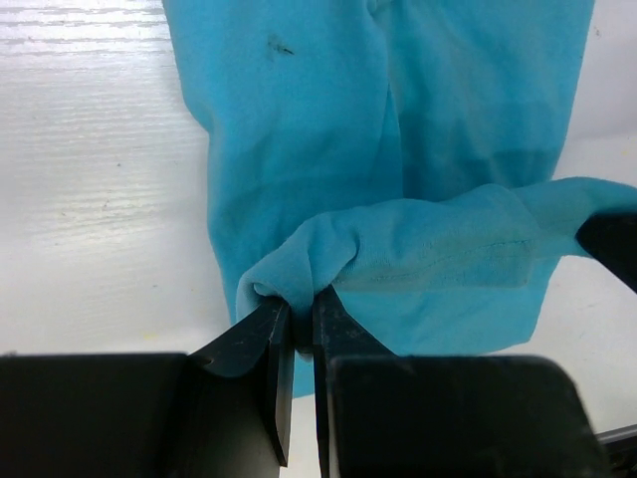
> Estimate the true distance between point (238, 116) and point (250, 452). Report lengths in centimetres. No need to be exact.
12
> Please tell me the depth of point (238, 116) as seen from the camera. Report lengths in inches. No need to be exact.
6
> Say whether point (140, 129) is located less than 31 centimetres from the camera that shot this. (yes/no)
yes
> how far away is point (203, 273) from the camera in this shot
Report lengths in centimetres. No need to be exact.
20
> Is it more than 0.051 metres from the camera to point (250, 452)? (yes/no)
yes
